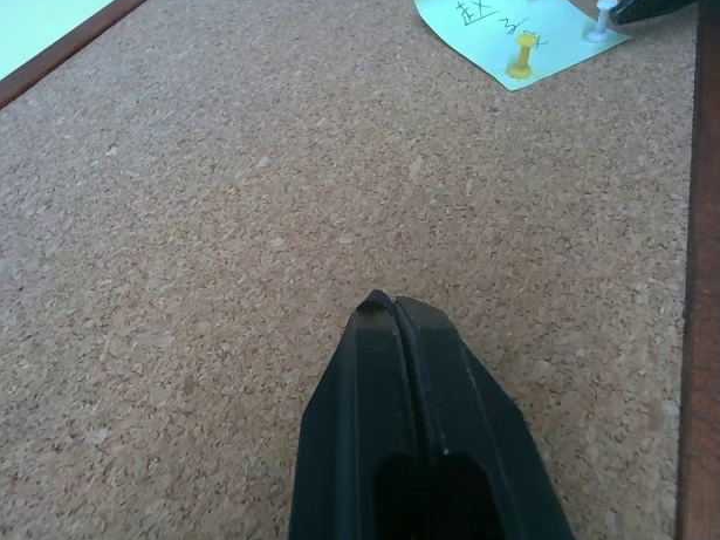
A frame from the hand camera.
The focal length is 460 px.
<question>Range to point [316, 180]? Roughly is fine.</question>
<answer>14 cm</answer>
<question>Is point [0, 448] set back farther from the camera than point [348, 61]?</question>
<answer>no</answer>
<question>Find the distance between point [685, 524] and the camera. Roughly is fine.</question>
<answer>8 cm</answer>
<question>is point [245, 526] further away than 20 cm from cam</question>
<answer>no</answer>
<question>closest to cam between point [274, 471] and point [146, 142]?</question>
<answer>point [274, 471]</answer>
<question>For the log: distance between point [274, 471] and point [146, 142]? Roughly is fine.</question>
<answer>13 cm</answer>
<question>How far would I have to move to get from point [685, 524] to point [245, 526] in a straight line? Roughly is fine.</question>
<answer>8 cm</answer>
